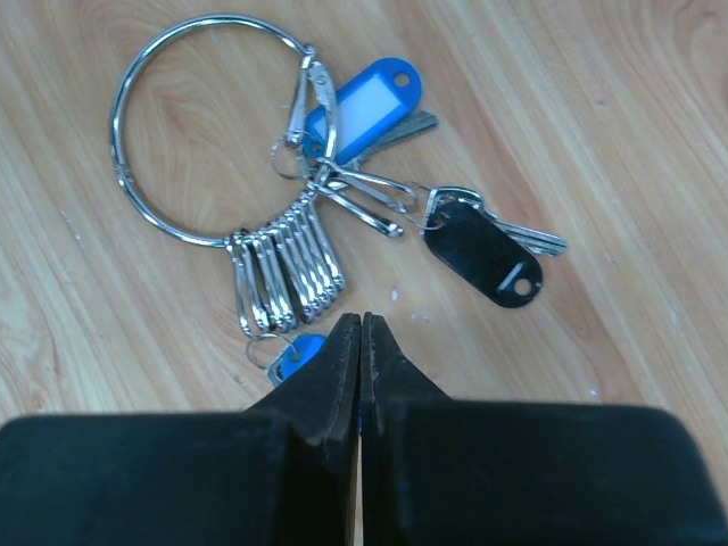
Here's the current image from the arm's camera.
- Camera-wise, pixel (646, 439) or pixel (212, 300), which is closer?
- Pixel (646, 439)
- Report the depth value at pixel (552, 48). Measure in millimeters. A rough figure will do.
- 177 mm
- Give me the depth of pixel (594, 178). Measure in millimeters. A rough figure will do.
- 179 mm
